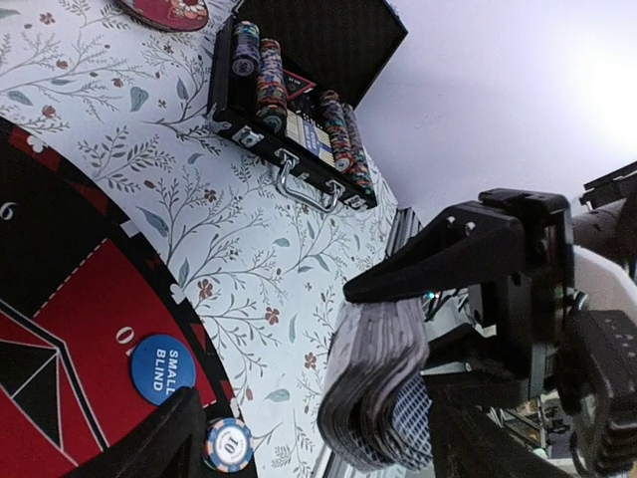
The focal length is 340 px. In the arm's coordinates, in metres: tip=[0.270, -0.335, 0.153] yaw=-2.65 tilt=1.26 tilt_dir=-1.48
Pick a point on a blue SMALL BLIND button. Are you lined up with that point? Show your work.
Blue SMALL BLIND button: at (159, 368)
Spot straight below the gripper: (317, 406)
Gap right in the picture: about 0.012 m (as if seen from straight overhead; perspective puts the point's pixel left of the landing spot)
Gap up in the picture: about 0.030 m
Picture right, in the arm's axes = (cos(yaw), sin(yaw)) = (cos(-2.65), sin(-2.65)) = (-0.882, -0.472)
Picture up, in the arm's axes = (-sin(yaw), cos(yaw)) = (0.472, -0.882)
Move = gap right * picture right + gap up * picture up = 0.012 * (-0.882, -0.472) + 0.030 * (0.472, -0.882) = (0.004, -0.032) m
Goal = tip + move = (0.270, -0.335) + (0.004, -0.032) = (0.274, -0.367) m
Distance to move = sqrt(0.004^2 + (-0.032)^2) = 0.032 m
Lined up (within 0.02 m)? 0.032 >= 0.02, so no
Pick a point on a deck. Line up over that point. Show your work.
Deck: at (384, 389)
Spot straight below the gripper: (317, 406)
Gap right in the picture: about 0.010 m
Gap up in the picture: about 0.004 m
Picture right, in the arm's axes = (cos(yaw), sin(yaw)) = (cos(-2.65), sin(-2.65)) = (-0.882, -0.472)
Picture up, in the arm's axes = (-sin(yaw), cos(yaw)) = (0.472, -0.882)
Move = gap right * picture right + gap up * picture up = 0.010 * (-0.882, -0.472) + 0.004 * (0.472, -0.882) = (-0.007, -0.008) m
Goal = tip + move = (0.270, -0.335) + (-0.007, -0.008) = (0.263, -0.343) m
Distance to move = sqrt((-0.007)^2 + (-0.008)^2) = 0.011 m
Lined up to begin with (within 0.02 m)? 0.011 < 0.02, so yes
